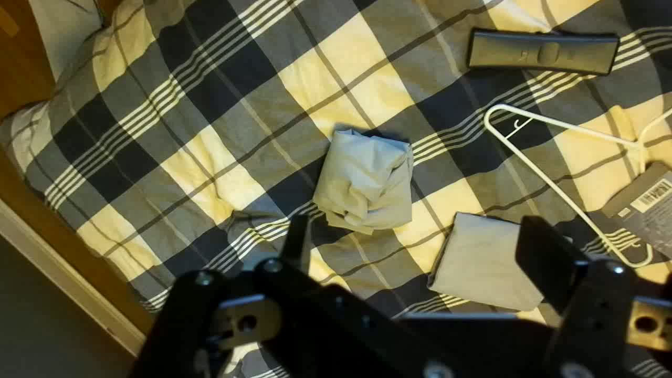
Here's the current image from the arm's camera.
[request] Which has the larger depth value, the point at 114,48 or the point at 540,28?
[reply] The point at 114,48
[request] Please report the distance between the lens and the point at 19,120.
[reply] 77.5 cm
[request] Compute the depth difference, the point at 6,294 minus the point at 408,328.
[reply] 142.7 cm
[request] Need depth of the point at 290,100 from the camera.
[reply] 61.8 cm
